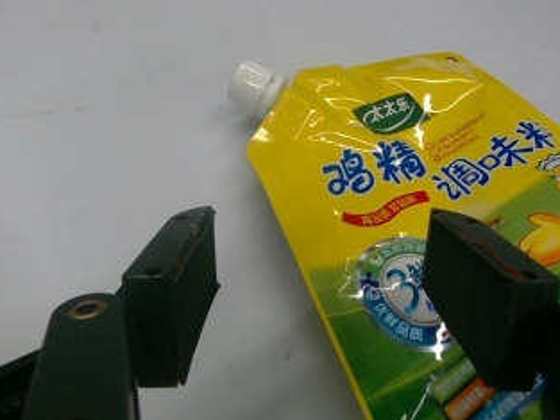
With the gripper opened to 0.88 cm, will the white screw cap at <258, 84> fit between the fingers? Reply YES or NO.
NO
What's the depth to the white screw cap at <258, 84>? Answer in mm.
168 mm
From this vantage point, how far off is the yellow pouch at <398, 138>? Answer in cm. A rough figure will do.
18 cm
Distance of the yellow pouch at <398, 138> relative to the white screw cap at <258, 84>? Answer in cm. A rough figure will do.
7 cm
